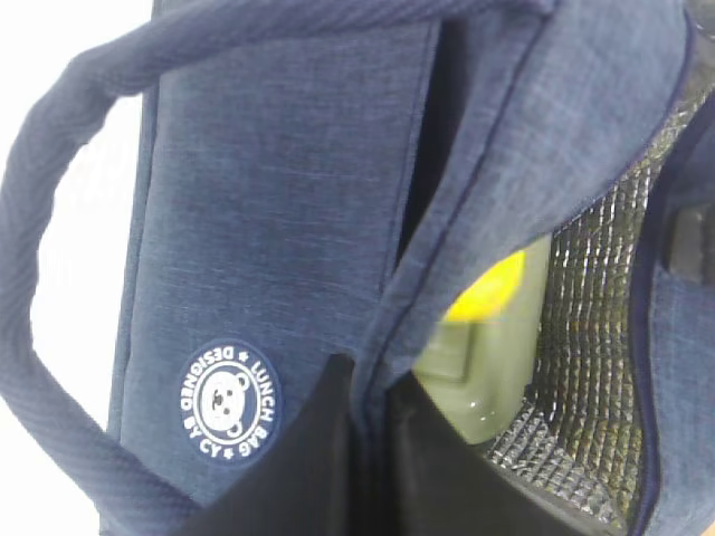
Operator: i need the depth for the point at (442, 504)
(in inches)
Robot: 2.7 inches from the camera.
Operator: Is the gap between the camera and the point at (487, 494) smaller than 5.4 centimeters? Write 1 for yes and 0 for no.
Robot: 0
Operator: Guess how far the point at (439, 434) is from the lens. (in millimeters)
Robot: It's 86 millimeters away.
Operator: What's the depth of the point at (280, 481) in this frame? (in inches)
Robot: Roughly 2.8 inches.
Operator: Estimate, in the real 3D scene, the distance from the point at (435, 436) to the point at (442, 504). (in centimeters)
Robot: Around 1.8 centimeters, point to point.
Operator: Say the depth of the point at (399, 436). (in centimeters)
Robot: Depth: 8.5 centimeters.
